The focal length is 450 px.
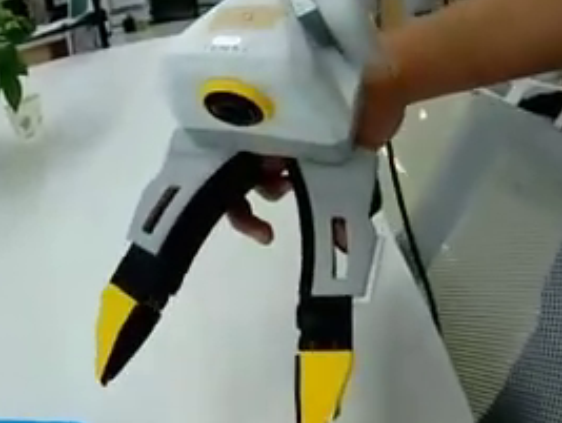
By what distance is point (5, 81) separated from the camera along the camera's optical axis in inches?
21.27

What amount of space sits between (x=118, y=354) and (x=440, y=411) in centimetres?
20.4

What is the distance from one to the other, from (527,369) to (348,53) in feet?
0.819

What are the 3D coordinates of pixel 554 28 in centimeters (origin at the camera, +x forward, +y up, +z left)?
(21.3, 11.7, -16.2)

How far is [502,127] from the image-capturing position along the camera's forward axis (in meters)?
0.338

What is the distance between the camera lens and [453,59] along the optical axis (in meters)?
0.232

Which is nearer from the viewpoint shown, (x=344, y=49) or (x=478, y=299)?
(x=344, y=49)

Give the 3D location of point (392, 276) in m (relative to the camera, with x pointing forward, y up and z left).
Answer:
(0.371, -0.054, -0.096)

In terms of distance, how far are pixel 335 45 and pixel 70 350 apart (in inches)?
11.46

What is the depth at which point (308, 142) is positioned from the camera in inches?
6.99

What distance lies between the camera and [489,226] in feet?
1.158

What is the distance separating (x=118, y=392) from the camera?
0.274 metres

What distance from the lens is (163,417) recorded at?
0.258m

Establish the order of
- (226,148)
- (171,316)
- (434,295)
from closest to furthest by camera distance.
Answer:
1. (226,148)
2. (171,316)
3. (434,295)

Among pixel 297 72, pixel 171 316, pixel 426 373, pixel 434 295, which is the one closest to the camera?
pixel 297 72

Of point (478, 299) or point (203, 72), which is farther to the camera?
point (478, 299)

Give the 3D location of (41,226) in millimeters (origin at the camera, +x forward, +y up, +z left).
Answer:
(472, -8, 281)

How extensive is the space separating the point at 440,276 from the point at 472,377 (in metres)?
0.102

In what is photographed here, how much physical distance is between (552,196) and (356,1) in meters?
0.240

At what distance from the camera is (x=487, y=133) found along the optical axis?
0.352 m

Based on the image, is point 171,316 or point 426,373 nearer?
point 426,373

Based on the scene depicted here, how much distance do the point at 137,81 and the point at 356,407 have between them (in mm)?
975

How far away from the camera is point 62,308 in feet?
1.149
